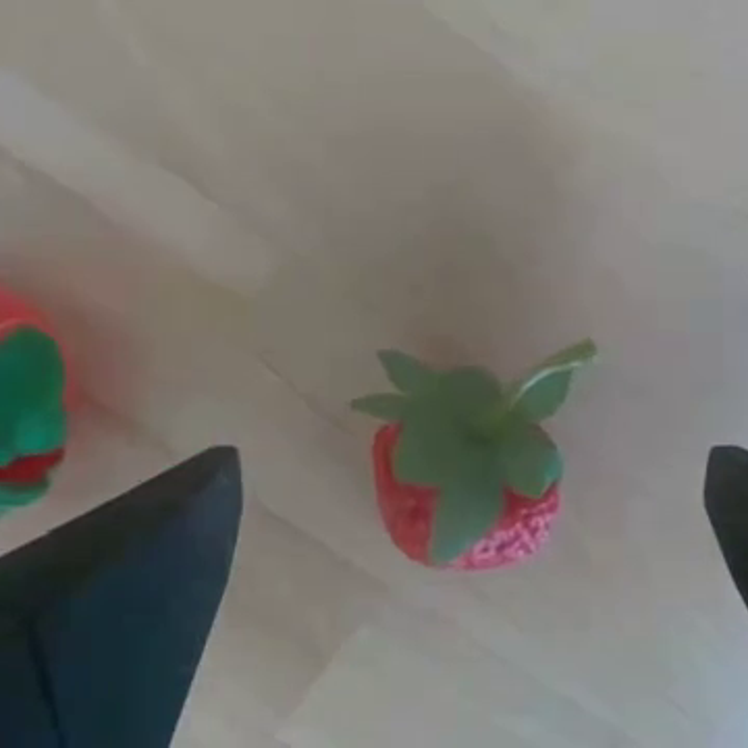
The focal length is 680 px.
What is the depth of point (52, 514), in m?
0.137
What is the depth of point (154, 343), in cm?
12.7
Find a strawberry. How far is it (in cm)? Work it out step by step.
Position in the image: (468, 458)
Edge pixels: (473, 366), (483, 567)
Size in pixels = sqrt((483 - 473)^2 + (567 - 366)^2) = 201 px
Real size ≈ 3.1 cm
Depth = focal length * real size / size in pixels = 680 * 3.1 / 201 = 10.5 cm
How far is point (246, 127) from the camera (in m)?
0.116
